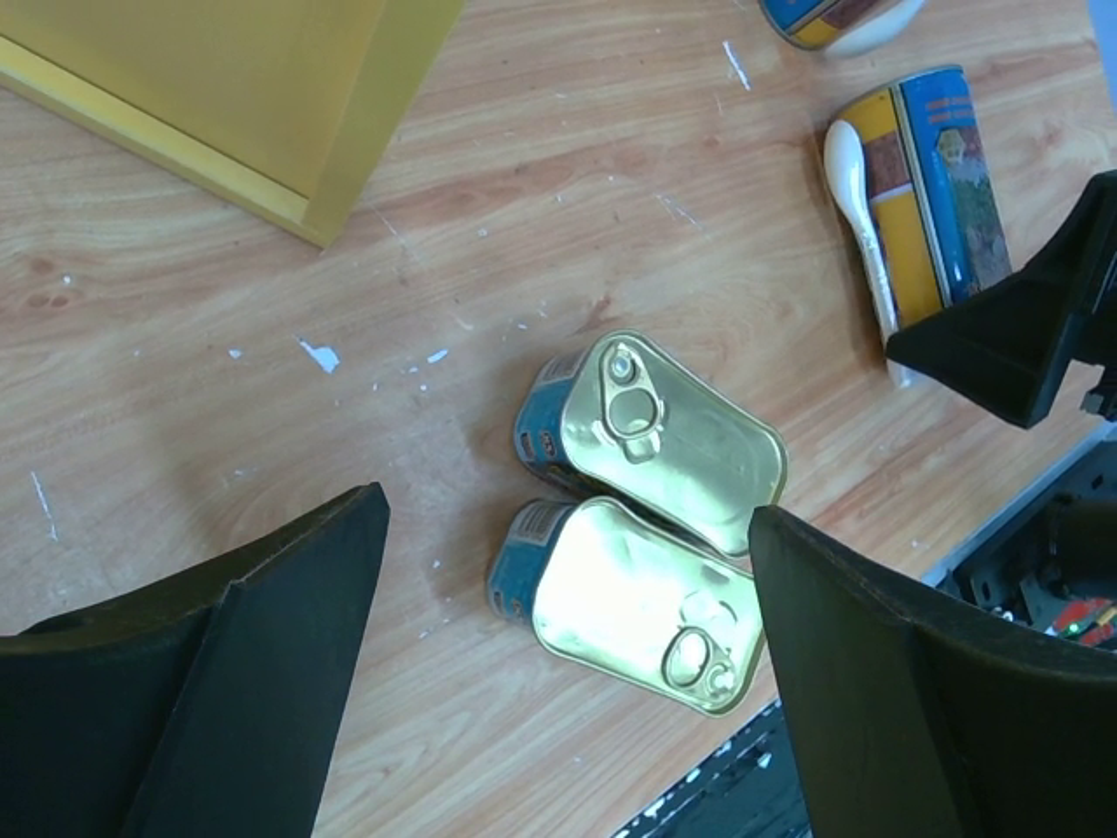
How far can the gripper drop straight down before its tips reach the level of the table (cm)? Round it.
12 cm
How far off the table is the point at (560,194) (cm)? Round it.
0 cm
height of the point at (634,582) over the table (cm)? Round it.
5 cm
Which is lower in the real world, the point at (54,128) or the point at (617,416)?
the point at (54,128)
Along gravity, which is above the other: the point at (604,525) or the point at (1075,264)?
the point at (1075,264)
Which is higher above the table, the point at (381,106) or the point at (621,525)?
the point at (381,106)
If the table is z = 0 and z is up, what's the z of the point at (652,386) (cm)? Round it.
5 cm
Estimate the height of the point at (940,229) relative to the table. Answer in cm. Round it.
6 cm
